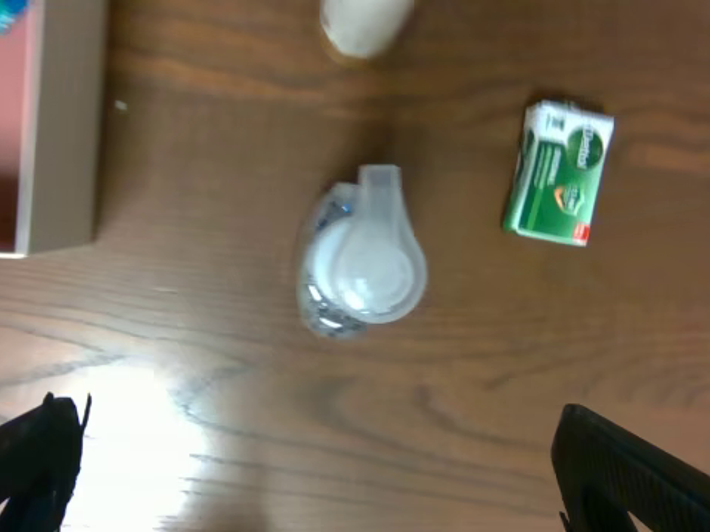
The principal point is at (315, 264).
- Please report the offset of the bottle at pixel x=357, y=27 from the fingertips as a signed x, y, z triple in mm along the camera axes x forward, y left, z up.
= 164, -23, 163
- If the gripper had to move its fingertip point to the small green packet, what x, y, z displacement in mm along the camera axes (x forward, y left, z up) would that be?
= 218, -165, 120
